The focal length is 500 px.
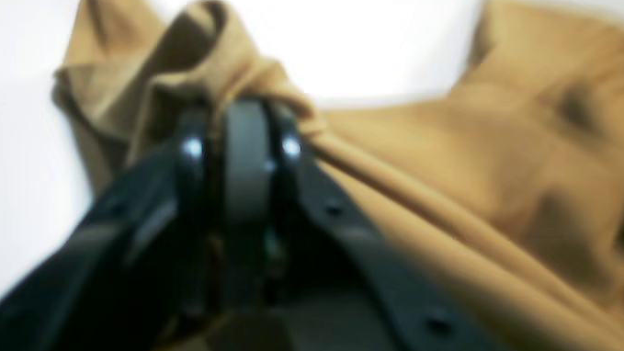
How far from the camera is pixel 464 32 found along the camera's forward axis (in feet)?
1.30

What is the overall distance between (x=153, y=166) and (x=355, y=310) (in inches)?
1.83

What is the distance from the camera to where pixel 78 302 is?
6.2cm

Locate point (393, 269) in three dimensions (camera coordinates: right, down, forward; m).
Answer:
(0.011, 0.014, 0.076)

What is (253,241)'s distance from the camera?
0.331ft

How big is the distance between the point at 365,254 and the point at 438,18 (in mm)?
351

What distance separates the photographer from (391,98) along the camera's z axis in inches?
13.31

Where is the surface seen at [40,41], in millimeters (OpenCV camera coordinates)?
(-162, -81, 276)

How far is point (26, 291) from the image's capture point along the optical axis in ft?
0.20

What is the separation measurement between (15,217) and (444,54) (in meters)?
0.30

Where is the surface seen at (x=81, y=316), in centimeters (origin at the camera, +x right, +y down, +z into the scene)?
(-3.0, 1.8, 6.1)

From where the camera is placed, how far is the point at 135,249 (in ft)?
0.25

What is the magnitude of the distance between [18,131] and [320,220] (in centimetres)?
22.7

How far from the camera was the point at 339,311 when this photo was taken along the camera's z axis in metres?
0.08

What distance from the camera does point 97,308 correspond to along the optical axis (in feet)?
0.21

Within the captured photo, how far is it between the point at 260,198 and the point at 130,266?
0.03 meters

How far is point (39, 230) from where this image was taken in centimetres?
22.7
